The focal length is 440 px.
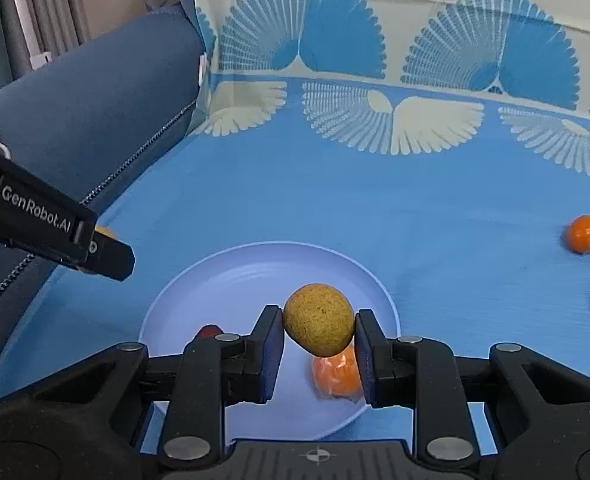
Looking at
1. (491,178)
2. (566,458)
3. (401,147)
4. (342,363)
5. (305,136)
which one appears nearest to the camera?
(566,458)

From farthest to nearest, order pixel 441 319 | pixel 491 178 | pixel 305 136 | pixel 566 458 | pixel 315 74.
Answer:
1. pixel 315 74
2. pixel 305 136
3. pixel 491 178
4. pixel 441 319
5. pixel 566 458

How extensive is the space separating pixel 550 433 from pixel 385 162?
20.05 inches

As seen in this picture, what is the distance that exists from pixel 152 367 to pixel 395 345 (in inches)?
2.26

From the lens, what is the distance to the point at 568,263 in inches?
14.87

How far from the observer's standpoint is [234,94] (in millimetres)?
694

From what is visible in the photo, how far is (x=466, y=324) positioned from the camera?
34.8 cm

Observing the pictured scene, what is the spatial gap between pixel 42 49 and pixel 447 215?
845mm

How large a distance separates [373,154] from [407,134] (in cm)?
6.8

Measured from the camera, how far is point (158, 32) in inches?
24.45

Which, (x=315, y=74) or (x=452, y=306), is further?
(x=315, y=74)

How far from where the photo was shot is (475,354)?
32.3 cm

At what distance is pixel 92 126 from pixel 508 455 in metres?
0.517

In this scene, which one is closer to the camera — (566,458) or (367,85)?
(566,458)

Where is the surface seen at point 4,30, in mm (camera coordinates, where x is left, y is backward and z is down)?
(628, -723, -429)

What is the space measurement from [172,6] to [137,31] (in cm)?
14.0

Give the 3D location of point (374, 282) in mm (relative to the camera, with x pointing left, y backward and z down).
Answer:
(-65, -360, 35)

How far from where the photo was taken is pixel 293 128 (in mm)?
631

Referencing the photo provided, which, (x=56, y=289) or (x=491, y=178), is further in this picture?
(x=491, y=178)

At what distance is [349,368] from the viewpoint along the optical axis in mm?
293

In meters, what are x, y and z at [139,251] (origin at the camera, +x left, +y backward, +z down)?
(0.164, -0.452, 0.013)

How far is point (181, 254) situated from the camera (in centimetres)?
44.7

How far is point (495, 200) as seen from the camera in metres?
0.464
